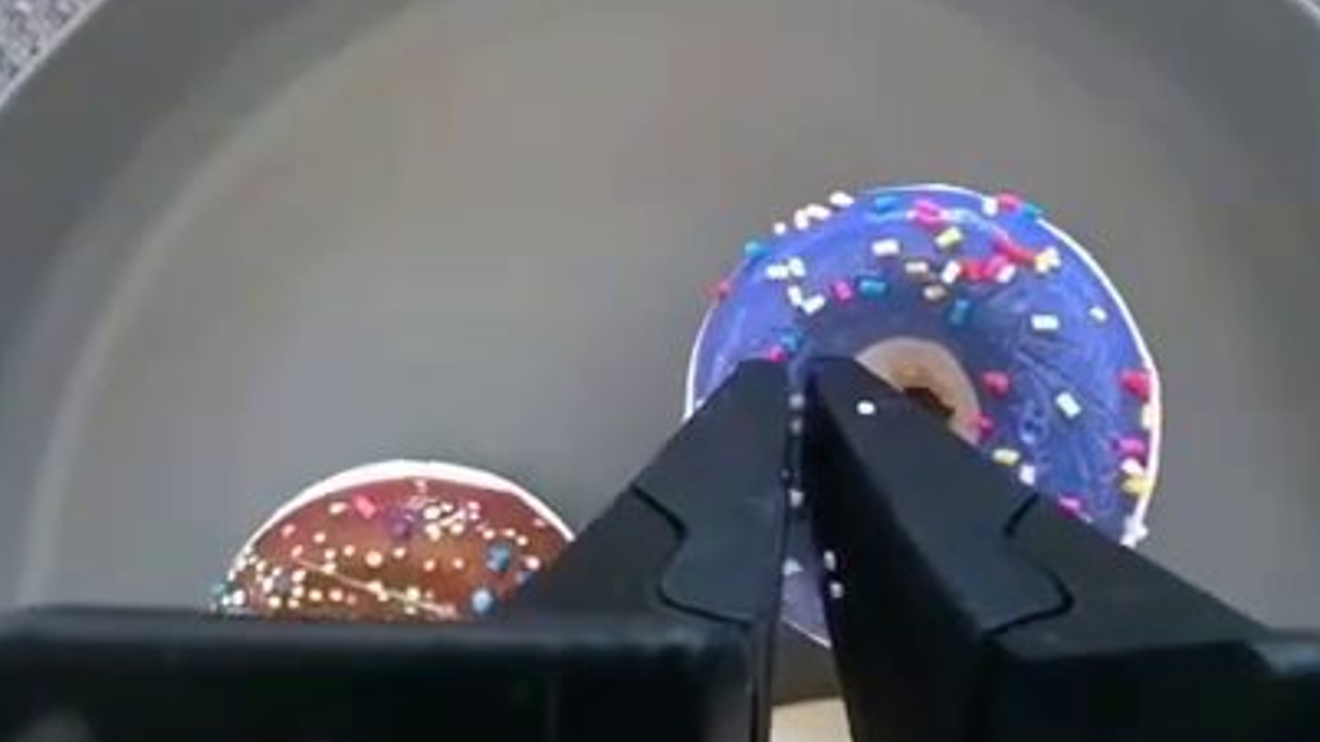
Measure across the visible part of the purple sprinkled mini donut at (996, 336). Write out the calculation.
True size: about 4.4 cm
Edges: (738, 269), (1156, 395)
Size in pixels = sqrt((1156 - 738)^2 + (395 - 269)^2) = 437 px
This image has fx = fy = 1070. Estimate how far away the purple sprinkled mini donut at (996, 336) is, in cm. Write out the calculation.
Depth = focal length * true size / size in pixels = 1070 * 4.4 / 437 = 10.8 cm
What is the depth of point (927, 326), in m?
0.11
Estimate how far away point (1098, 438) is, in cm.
10.4
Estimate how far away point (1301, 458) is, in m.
0.12
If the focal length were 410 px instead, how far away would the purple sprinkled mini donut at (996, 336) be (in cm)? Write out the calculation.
Depth = focal length * true size / size in pixels = 410 * 4.4 / 437 = 4.1 cm
